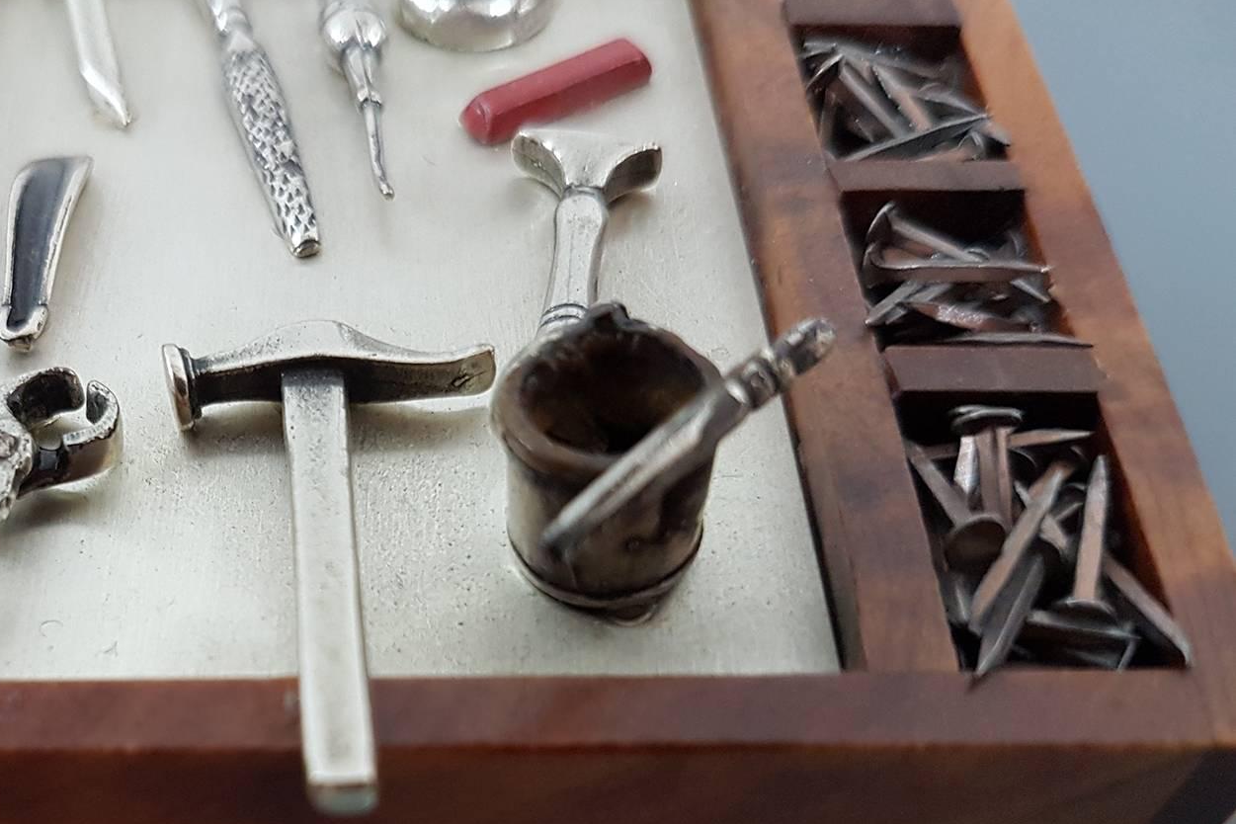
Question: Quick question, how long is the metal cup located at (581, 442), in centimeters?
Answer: ~1.7 centimeters.

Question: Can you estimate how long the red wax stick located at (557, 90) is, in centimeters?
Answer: ~1.4 centimeters.

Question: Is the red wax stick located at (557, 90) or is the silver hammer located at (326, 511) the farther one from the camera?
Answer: The red wax stick.

